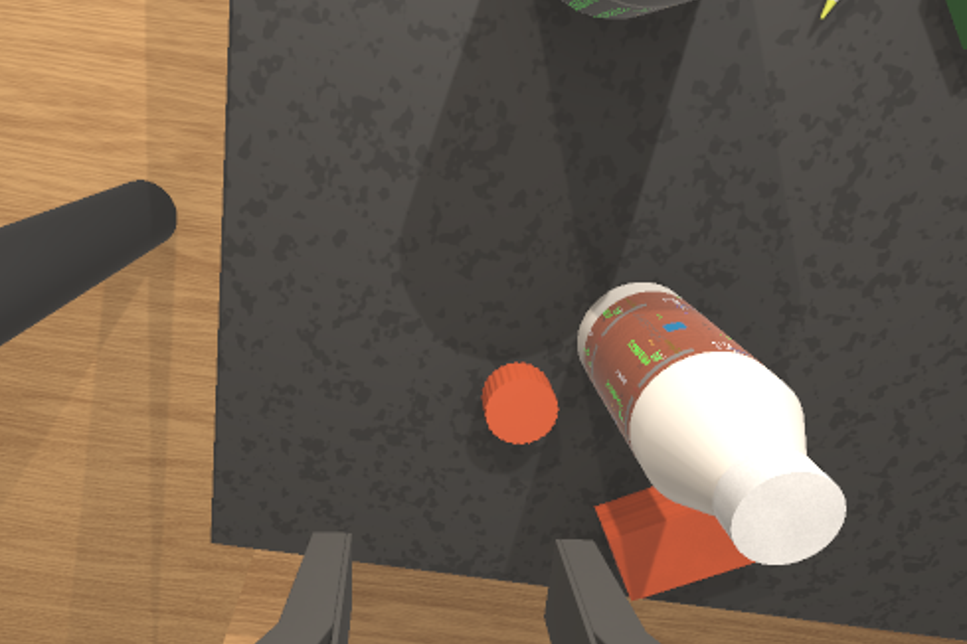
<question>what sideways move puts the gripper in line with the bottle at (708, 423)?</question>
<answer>82 mm right.</answer>
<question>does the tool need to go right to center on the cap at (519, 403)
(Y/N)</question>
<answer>Y.</answer>
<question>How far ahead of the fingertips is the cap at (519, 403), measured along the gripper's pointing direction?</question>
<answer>190 mm.</answer>
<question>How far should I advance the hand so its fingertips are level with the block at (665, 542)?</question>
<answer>181 mm.</answer>
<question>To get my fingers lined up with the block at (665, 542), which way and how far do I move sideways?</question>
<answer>116 mm right.</answer>
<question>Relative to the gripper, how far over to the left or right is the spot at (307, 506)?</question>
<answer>59 mm left.</answer>
